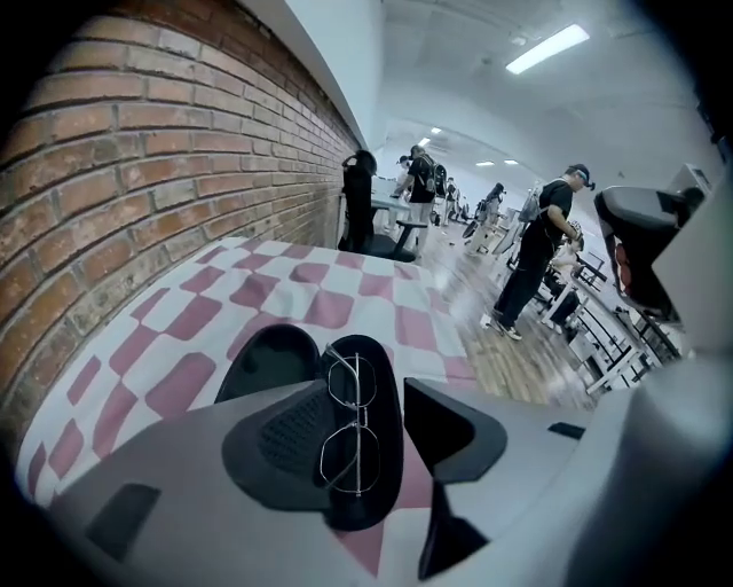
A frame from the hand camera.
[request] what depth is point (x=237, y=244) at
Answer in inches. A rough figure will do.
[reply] The depth is 15 in.
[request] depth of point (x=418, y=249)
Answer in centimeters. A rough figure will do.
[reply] About 268 cm from the camera.
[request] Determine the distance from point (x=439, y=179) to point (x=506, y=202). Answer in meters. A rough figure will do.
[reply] The distance is about 3.06 m.
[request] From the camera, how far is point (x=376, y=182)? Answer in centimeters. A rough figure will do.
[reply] The depth is 272 cm.
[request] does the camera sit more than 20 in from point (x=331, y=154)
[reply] Yes.
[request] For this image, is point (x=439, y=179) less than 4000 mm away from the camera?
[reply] Yes.
